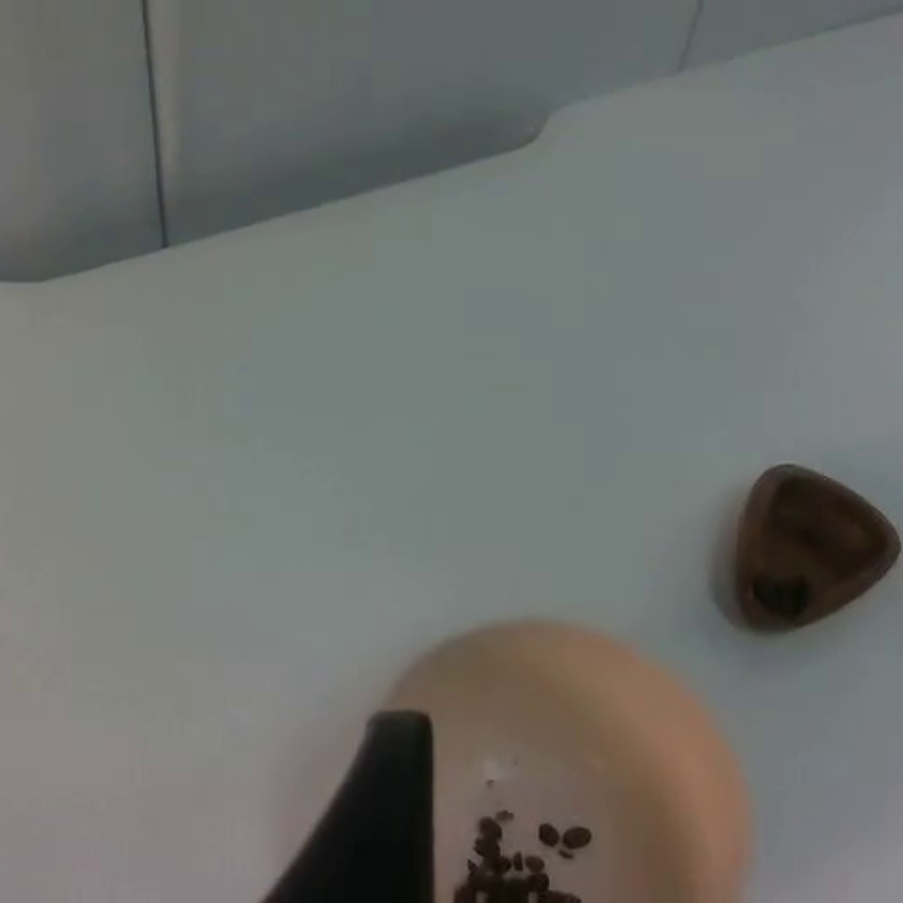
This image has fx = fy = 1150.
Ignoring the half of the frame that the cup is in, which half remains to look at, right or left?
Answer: Left
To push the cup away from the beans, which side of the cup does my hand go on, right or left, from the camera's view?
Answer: Left
